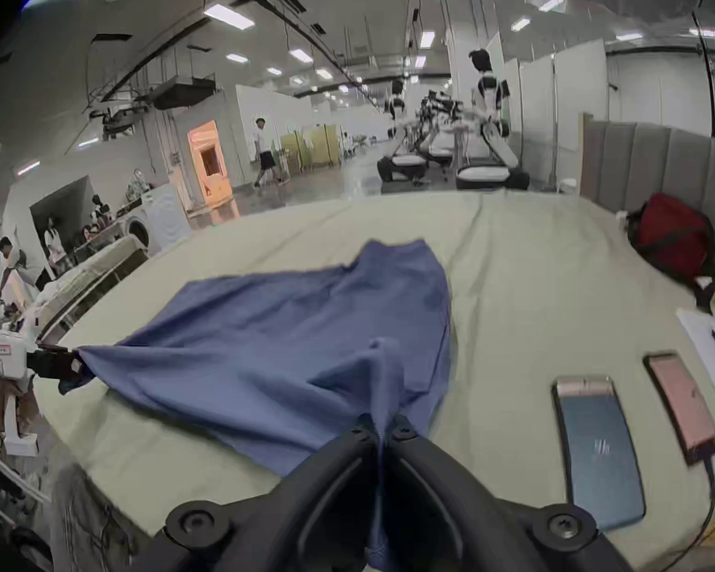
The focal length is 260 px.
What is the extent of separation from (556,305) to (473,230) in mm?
311

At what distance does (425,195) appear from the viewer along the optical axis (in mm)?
937

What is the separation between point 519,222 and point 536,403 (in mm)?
549

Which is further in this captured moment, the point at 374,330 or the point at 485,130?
the point at 485,130

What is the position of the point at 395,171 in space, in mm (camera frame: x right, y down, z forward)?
(520, -1654, 3537)

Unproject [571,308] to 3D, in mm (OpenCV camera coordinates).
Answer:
(310, 27, 295)

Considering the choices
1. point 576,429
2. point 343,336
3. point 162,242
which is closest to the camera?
point 576,429

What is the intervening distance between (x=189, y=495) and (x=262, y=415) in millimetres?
137

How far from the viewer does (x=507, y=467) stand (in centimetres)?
15.6

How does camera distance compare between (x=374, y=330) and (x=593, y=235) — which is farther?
(x=593, y=235)

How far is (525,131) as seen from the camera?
2882 millimetres

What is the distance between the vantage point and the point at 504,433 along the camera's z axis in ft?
0.602

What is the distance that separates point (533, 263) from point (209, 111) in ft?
27.411

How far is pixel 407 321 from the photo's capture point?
31.9 cm

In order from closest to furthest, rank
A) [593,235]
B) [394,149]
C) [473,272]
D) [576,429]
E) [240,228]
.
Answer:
[576,429] → [473,272] → [593,235] → [240,228] → [394,149]

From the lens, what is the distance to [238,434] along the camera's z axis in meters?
0.192

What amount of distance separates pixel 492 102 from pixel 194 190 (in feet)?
25.535

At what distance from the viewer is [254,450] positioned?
0.180 meters

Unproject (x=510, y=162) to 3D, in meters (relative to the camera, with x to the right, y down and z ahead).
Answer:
(1.412, -1.213, 2.042)

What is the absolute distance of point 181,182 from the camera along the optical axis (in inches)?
247.89

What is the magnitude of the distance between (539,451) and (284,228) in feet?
2.837

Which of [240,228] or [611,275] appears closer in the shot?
[611,275]

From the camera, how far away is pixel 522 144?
310.2cm
